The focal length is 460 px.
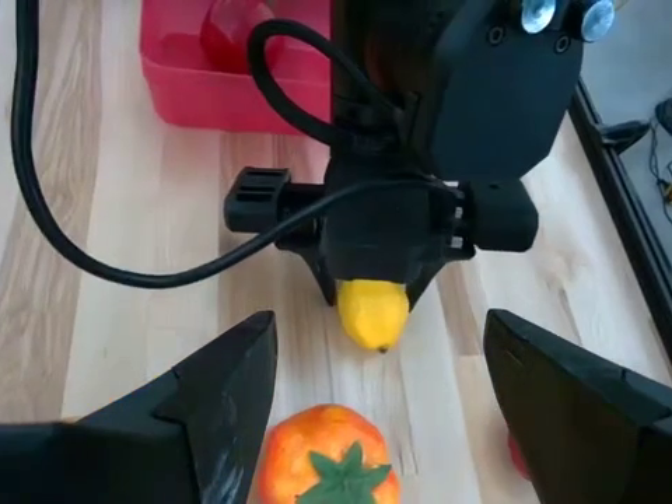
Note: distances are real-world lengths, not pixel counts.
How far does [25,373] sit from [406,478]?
24.5 cm

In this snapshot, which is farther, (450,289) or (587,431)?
(450,289)

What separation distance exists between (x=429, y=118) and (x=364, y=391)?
0.217 m

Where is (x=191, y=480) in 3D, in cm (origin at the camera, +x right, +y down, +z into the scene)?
(-2.0, 3.1, 6.1)

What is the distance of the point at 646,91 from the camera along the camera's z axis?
2509mm

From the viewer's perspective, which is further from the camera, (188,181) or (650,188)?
(650,188)

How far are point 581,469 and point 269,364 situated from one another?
2.38 inches

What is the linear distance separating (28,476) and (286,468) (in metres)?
0.218

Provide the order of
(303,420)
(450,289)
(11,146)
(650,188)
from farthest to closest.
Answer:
1. (650,188)
2. (450,289)
3. (11,146)
4. (303,420)

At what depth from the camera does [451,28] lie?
143 millimetres

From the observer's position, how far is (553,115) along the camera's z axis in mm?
165

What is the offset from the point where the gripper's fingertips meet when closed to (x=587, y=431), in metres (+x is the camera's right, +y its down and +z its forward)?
(0.028, 0.008, -0.040)

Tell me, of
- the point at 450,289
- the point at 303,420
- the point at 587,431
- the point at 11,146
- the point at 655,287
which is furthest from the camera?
the point at 655,287

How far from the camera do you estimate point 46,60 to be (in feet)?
1.206

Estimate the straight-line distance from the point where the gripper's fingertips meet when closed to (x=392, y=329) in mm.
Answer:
200

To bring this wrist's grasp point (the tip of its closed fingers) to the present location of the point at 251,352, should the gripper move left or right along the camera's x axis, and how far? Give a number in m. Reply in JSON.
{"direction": "left", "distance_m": 0.027}

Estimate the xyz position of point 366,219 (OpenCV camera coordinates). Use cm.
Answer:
(1.4, -1.5, 21.5)

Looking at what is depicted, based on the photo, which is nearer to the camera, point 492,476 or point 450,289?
point 492,476

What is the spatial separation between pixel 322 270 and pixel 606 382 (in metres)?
0.239

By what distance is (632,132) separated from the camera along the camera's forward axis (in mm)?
516

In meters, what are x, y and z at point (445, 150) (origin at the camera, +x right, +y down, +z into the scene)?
(0.039, -0.036, 0.161)

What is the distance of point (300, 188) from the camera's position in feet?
0.926

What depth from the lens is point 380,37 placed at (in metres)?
0.182

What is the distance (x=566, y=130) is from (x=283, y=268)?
0.394 metres

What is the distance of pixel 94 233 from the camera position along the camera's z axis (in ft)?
1.030

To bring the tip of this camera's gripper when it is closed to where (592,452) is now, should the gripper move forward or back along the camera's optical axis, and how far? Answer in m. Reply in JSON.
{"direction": "back", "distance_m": 0.041}

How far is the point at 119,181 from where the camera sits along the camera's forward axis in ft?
1.107
